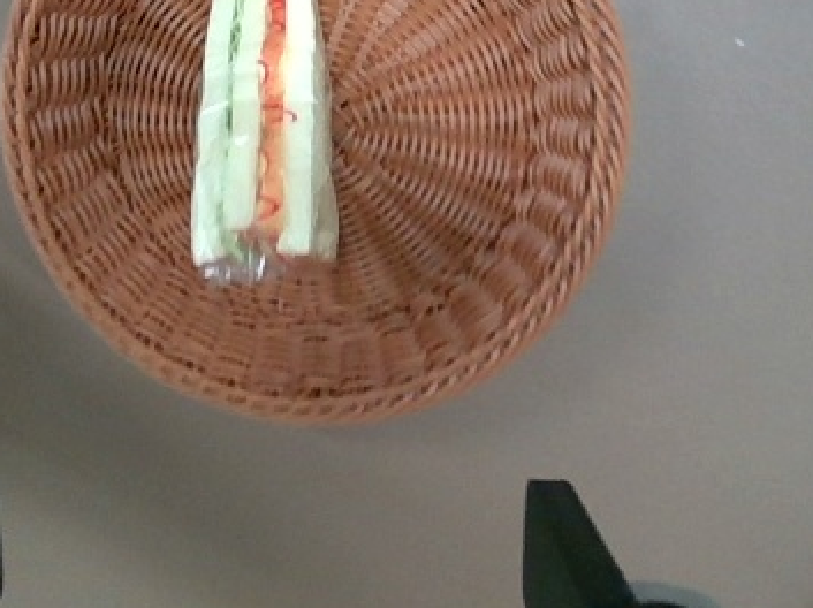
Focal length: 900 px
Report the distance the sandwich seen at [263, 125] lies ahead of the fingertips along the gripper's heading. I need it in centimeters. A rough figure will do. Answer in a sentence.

Looking down the gripper's axis, the fingertips are behind the sandwich seen at [263, 125] by 22 centimeters.

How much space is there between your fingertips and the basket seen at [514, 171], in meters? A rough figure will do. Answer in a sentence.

The straight-line distance between the gripper tips and the basket seen at [514, 171] is 0.31 meters.

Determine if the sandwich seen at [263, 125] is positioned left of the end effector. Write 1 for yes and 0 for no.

1

